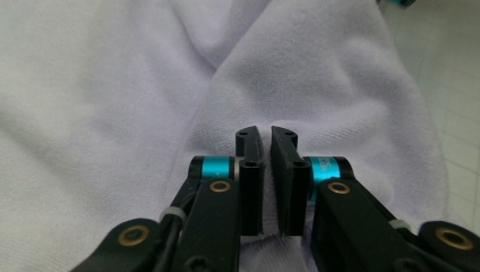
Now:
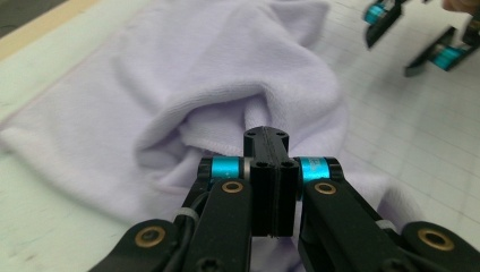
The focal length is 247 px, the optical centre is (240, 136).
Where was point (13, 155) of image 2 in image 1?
out of view
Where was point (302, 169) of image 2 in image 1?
on the gripper
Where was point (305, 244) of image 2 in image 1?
on the gripper
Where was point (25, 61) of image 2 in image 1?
out of view
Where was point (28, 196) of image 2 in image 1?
out of view
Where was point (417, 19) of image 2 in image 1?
out of view
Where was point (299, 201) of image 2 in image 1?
on the gripper
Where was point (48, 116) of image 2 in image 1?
out of view
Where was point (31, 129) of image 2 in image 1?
out of view
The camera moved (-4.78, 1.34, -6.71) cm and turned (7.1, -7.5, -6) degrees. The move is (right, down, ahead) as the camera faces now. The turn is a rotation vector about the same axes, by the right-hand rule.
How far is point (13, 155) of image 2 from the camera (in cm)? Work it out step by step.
Same point in image 1: out of view, so can't triangulate
Depth by eye ≈ 21.4 cm
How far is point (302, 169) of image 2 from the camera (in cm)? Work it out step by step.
Same point in image 1: it moves with the camera, so can't triangulate
Depth by eye ≈ 8.6 cm
